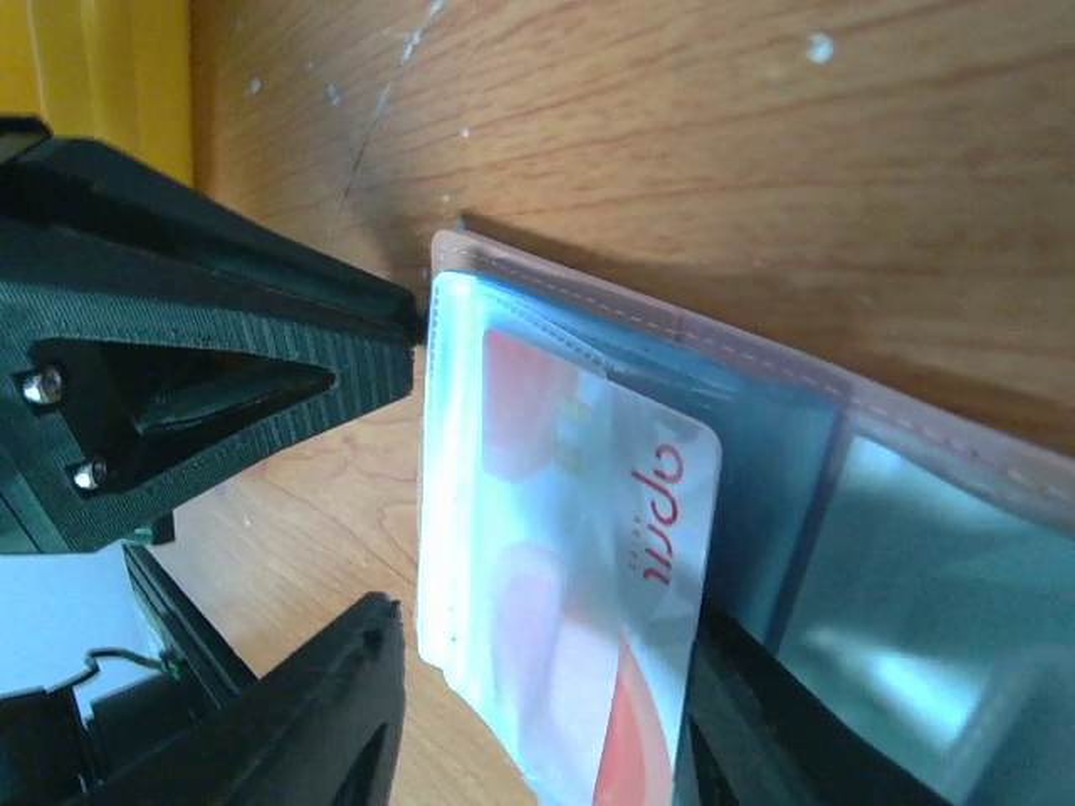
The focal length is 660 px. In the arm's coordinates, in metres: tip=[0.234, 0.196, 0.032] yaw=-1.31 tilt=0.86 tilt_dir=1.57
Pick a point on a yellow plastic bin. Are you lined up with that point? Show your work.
Yellow plastic bin: pixel (91, 66)
Where the gripper would land if it went straight down: (589, 600)
Offset right in the picture ≈ -0.180 m
Offset up in the picture ≈ 0.100 m
Picture right, in the arm's axes = (cos(yaw), sin(yaw)) = (cos(-1.31), sin(-1.31)) = (0.258, -0.966)
Picture up, in the arm's axes = (-sin(yaw), cos(yaw)) = (0.966, 0.258)
Move = offset right × picture right + offset up × picture up = -0.180 × (0.258, -0.966) + 0.100 × (0.966, 0.258) = (0.050, 0.200) m
Goal = tip + move = (0.234, 0.196) + (0.050, 0.200) = (0.284, 0.396) m
Length of the move = √(0.050² + 0.200²) = 0.206 m
Lined up (within 0.02 m)? 0.206 ≥ 0.02, so no
